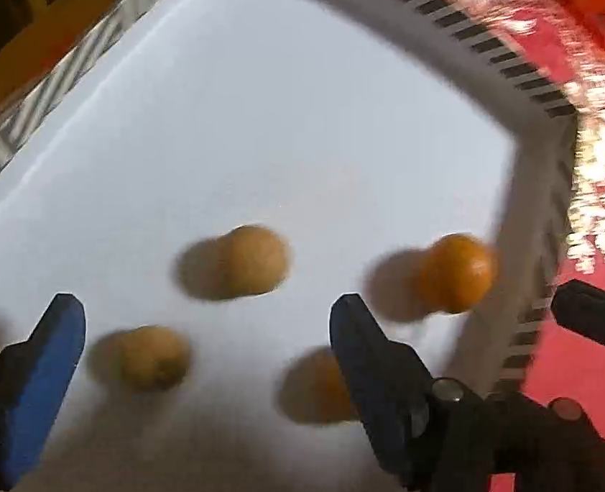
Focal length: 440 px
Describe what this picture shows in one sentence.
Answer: A dark gripper reaches over a white tray with a striped rim that holds several small round orange and tan objects resembling fruit, with a red surface visible beyond it.
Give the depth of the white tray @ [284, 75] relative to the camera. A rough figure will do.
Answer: around 20 centimetres
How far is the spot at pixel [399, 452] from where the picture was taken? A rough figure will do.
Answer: around 8 centimetres
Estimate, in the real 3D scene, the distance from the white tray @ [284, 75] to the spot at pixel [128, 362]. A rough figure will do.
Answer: around 14 centimetres
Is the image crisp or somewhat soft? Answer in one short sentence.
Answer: The image is somewhat soft and blurry.
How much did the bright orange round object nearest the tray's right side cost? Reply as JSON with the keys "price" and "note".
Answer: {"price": null, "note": "The photo doesn't show what it cost, so I can't tell."}
